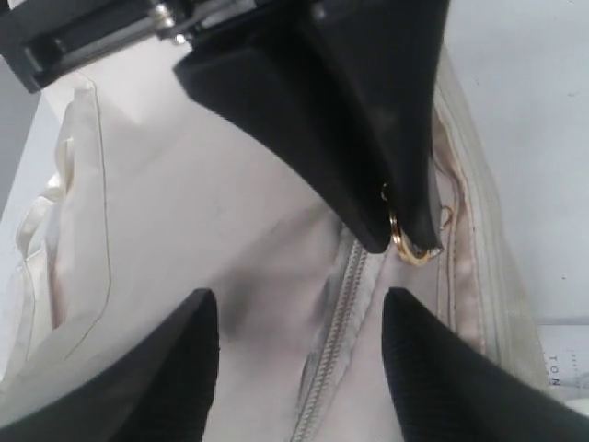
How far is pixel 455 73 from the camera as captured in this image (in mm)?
360

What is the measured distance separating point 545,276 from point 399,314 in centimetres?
22.4

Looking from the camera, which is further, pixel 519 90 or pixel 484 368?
pixel 519 90

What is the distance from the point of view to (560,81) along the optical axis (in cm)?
32.0

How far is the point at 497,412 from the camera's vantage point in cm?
6.4

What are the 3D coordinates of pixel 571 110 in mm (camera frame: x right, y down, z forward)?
(188, -61, 310)

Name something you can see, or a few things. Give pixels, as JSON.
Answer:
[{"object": "zip", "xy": [336, 332]}]

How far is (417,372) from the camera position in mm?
89

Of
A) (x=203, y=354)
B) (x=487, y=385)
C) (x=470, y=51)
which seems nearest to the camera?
(x=487, y=385)

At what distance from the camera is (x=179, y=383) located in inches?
3.38

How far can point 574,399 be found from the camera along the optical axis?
9.75 inches

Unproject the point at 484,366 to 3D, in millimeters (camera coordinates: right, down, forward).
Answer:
(34, 30, 82)

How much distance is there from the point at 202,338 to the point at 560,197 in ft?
0.897

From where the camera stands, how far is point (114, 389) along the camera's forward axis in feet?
0.239

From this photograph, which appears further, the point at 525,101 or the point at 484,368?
the point at 525,101

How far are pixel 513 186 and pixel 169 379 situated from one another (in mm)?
287

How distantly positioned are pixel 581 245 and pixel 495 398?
0.254m

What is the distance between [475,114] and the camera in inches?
13.35
